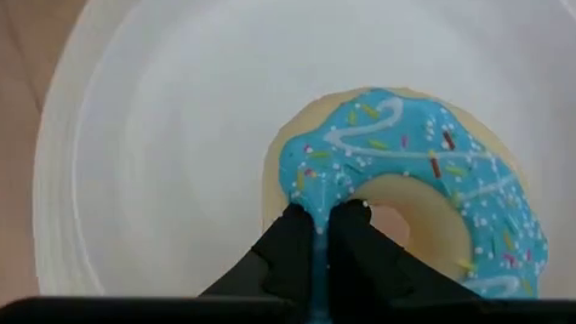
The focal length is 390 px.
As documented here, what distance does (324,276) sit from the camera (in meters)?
0.092

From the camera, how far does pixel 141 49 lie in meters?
0.178

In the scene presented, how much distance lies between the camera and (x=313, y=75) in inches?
6.62

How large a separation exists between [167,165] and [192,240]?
3.3 centimetres

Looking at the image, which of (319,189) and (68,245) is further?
(68,245)

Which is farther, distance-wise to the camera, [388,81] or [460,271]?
[388,81]

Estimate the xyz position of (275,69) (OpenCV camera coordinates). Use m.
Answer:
(-0.005, -0.040, 0.171)

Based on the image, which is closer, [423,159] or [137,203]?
[423,159]

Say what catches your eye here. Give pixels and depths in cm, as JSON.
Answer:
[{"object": "white plate", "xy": [181, 97], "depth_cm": 17.1}, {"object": "light blue iced donut", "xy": [439, 185], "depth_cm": 9.9}]

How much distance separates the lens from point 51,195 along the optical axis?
0.172 meters

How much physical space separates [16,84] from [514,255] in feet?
0.756

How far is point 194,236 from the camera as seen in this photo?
0.499ft

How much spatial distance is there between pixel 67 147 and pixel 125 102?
0.035m

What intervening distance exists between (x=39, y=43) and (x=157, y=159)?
0.108m

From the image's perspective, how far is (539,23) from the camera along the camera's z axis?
0.516 ft

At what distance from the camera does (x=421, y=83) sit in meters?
0.161

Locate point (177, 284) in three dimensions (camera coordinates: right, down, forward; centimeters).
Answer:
(-4.1, 4.6, 14.7)

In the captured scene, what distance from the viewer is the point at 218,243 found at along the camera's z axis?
0.493 feet
